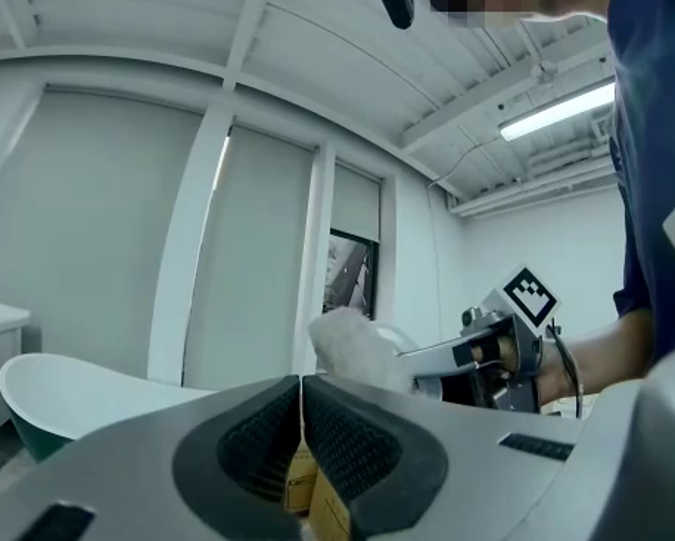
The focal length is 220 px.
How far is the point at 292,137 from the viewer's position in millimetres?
1728

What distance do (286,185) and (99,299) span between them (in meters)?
1.596

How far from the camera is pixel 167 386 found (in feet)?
3.044

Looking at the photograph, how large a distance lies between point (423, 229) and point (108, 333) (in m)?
2.926

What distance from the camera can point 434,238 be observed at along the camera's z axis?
8.360 feet

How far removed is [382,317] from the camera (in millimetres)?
2117

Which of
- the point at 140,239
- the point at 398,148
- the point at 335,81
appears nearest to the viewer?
the point at 140,239

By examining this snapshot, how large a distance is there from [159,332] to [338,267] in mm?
1538

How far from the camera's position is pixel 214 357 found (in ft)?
4.263

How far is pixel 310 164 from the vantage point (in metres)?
1.869

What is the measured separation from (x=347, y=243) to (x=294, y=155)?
96.0cm

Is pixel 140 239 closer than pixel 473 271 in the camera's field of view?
Yes

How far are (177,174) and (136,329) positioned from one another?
109.0 cm

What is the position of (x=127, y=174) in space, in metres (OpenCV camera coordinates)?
(-1.368, -0.653, 1.005)

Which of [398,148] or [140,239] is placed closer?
[140,239]

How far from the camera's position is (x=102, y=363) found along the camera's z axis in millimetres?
845

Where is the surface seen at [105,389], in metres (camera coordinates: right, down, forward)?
(-1.193, 0.661, 0.705)

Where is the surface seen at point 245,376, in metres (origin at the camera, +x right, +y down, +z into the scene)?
(-0.636, 0.770, 1.407)

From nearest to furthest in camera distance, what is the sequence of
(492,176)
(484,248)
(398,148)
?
(398,148) → (492,176) → (484,248)

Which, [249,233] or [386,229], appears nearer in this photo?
[249,233]

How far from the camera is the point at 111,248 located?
942 millimetres

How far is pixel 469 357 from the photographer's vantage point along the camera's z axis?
0.193 m

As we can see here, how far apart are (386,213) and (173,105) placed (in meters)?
2.172
